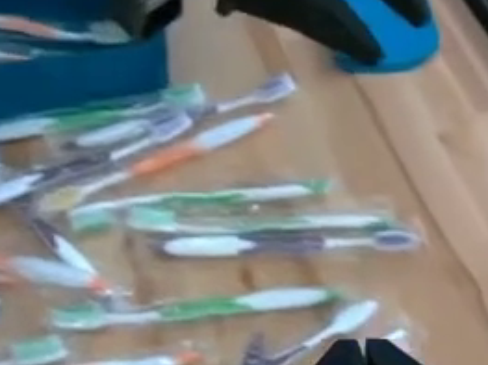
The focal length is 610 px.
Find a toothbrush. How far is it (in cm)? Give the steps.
Position in the image: (84, 317)
Opposite edges: (50, 320), (341, 295)
Span in the image = sqrt((341 - 50)^2 + (320 - 295)^2) = 292 px
Physical span ≈ 18.9 cm
Depth = focal length * physical span / span in the image = 610 * 18.9 / 292 = 39.5 cm
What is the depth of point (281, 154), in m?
0.465
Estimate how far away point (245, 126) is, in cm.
47.4
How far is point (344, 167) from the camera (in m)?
0.463
